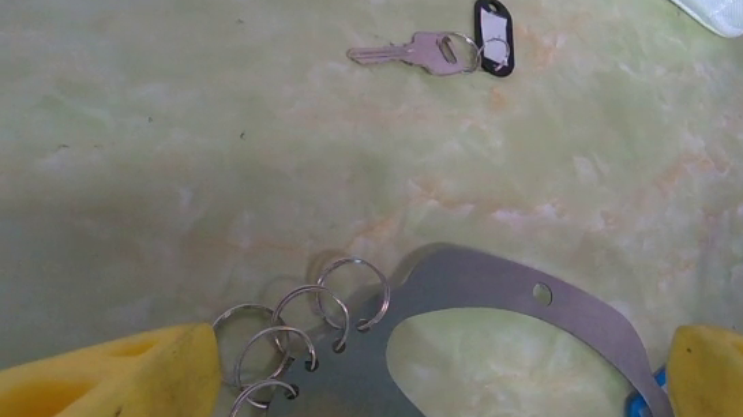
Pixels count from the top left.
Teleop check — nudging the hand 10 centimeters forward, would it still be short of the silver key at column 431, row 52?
Yes
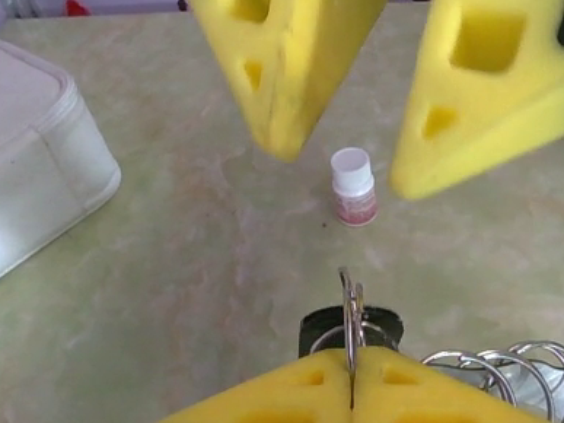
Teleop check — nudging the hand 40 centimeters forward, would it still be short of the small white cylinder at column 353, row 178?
No
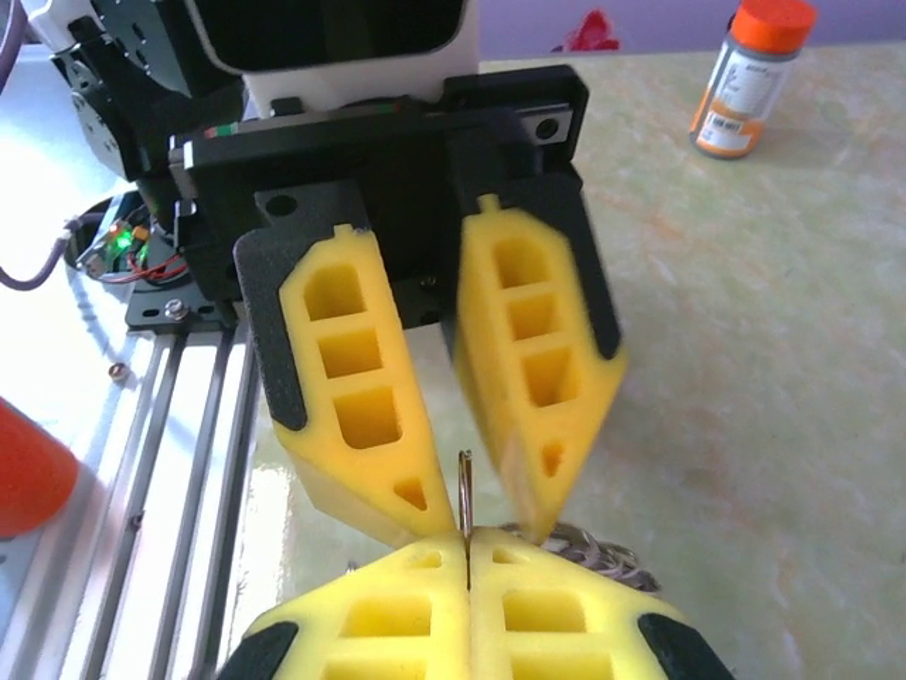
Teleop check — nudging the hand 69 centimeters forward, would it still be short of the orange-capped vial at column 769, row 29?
No
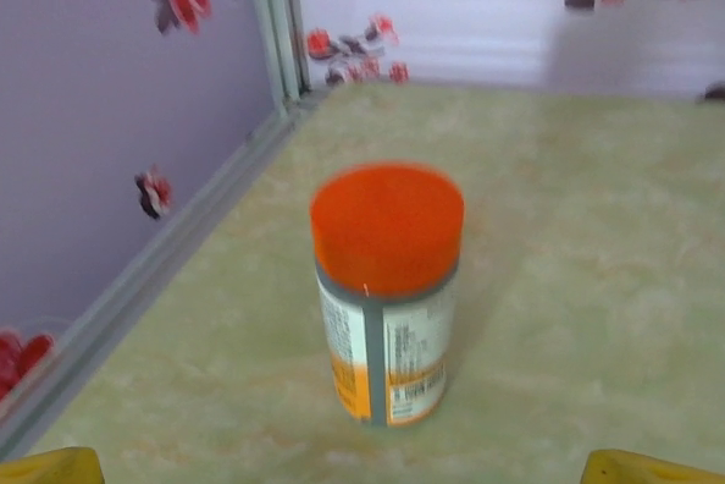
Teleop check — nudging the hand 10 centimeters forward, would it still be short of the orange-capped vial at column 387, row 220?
No
